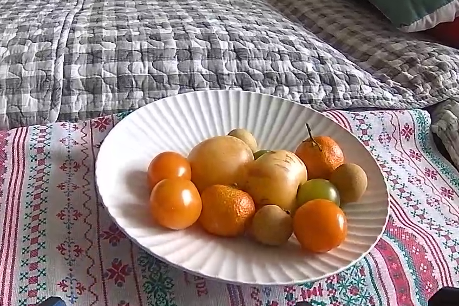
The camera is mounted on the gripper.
Input: which direction does the green tomato near column 318, row 192 need to be dragged to reach the mandarin, right or left?
Output: Left
Input: Does the mandarin have a width larger than 2 cm?
Output: Yes
Input: On the screen, to get to the white plate near column 131, row 134, which vertical direction does the green tomato near column 318, row 192 need to take?
Output: Up
Input: The green tomato near column 318, row 192: which way does the white plate near column 131, row 134 have to move to get there, right or left?
Output: Right
Input: In the image, to move the white plate near column 131, row 134 to the mandarin, is the direction down or up?
Output: Down
